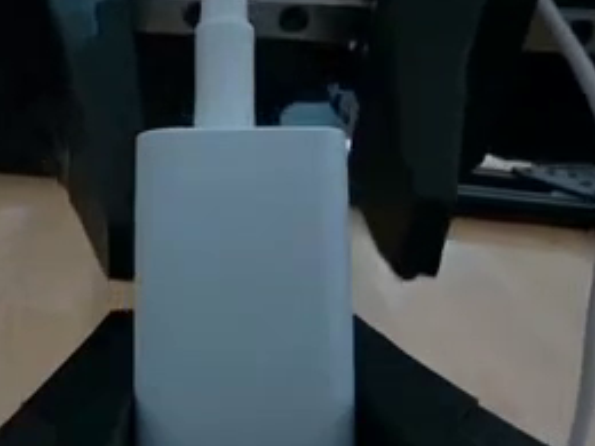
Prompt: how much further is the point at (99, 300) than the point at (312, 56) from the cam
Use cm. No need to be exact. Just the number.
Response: 22

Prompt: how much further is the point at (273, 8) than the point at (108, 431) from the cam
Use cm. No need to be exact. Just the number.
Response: 9

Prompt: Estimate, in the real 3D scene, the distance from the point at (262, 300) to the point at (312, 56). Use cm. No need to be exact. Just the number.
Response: 10

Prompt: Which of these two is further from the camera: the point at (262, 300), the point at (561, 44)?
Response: point at (561, 44)

